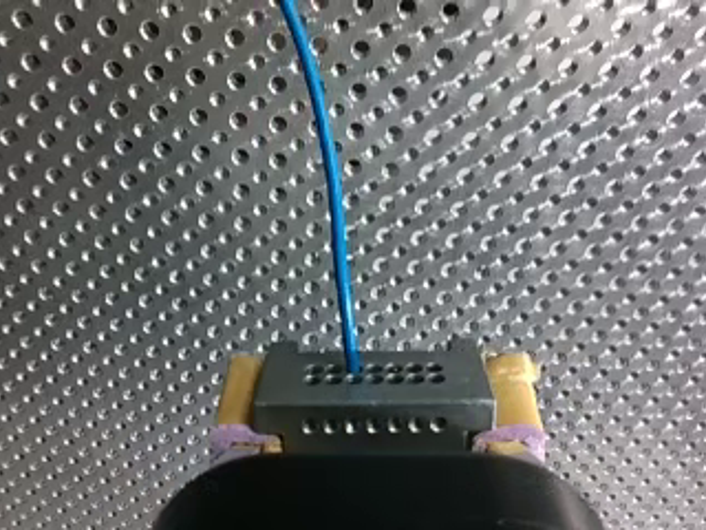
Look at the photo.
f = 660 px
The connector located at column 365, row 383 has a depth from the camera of 12 cm.
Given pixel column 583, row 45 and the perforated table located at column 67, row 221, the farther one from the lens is the perforated table located at column 67, row 221.
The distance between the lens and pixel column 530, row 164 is 35 cm.
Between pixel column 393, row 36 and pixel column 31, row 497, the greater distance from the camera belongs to pixel column 31, row 497.
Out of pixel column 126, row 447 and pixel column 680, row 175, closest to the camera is pixel column 680, row 175.
